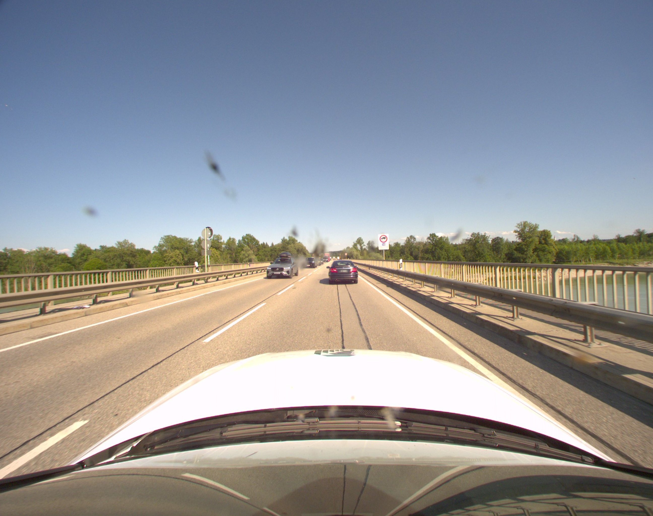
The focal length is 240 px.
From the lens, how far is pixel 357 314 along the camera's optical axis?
6.71 meters

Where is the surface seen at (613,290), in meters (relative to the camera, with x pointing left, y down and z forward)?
(-4.94, 0.59, 4.28)

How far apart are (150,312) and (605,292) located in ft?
35.0

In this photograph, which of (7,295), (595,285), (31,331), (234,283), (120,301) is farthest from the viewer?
(234,283)

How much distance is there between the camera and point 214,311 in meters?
7.29

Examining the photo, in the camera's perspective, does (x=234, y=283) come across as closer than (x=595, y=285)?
No

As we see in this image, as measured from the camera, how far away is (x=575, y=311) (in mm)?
3455

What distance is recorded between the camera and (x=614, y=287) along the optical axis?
4.25m

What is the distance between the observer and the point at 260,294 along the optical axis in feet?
34.9

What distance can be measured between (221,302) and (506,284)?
359 inches

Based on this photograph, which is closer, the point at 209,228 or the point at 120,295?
the point at 120,295

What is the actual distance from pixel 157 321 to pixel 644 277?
9.52m

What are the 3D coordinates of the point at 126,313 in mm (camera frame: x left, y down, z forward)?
(5932, 1636, 7088)

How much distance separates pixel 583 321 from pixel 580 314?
120 millimetres

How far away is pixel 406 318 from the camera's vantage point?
6135 millimetres

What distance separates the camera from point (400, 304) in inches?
310

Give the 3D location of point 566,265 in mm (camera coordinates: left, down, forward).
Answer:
(-4895, 181, 5084)

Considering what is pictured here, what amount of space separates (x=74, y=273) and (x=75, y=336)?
15.1 feet

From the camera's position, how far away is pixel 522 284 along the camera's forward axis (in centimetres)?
634

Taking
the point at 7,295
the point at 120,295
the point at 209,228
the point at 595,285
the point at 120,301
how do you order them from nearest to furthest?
the point at 595,285 < the point at 7,295 < the point at 120,301 < the point at 120,295 < the point at 209,228

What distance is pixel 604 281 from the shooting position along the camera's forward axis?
4411mm

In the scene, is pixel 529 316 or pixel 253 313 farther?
pixel 253 313

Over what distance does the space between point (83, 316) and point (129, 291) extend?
2.52 meters
